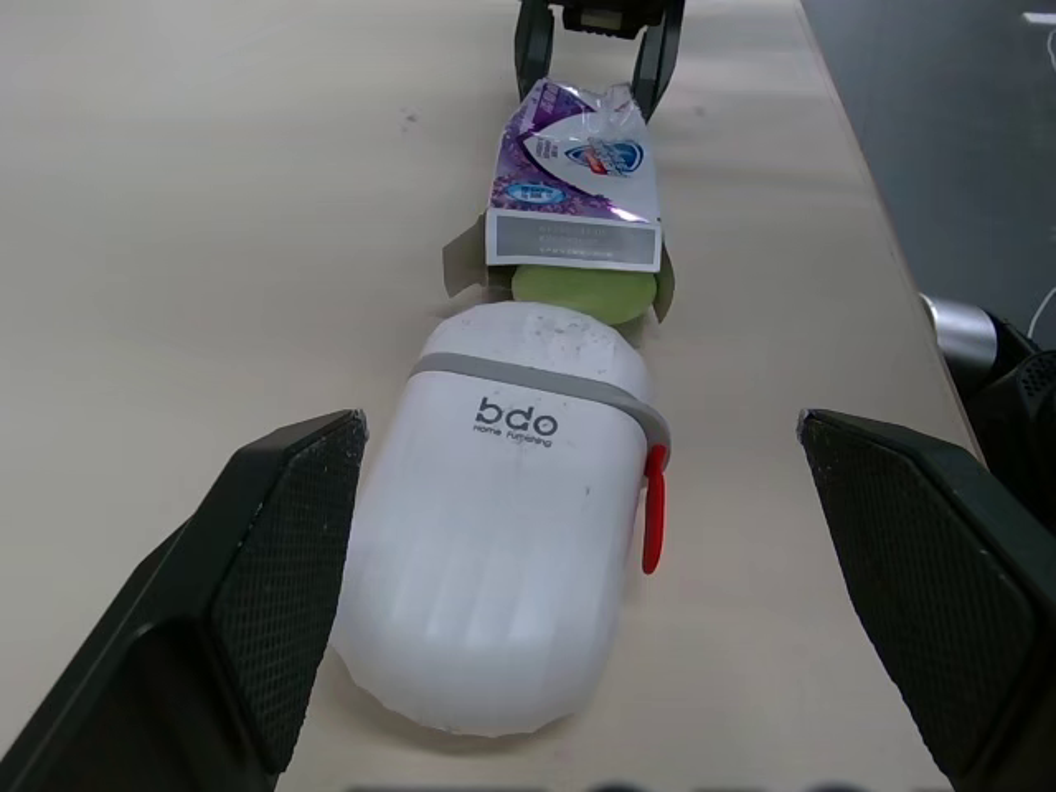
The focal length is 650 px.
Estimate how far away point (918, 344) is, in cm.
21.5
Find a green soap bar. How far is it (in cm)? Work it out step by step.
Position in the image: (579, 294)
Edges: (513, 292), (654, 301)
Apparent size = sqrt((654 - 513)^2 + (301 - 292)^2) = 141 px
True size ≈ 4.6 cm
Depth = focal length * true size / apparent size = 650 * 4.6 / 141 = 21.2 cm
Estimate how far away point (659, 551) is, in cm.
15.5
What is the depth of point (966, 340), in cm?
41.2
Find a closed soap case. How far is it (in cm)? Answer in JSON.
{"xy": [510, 545], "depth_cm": 13.2}
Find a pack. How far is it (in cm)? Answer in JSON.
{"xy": [575, 182], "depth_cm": 22.5}
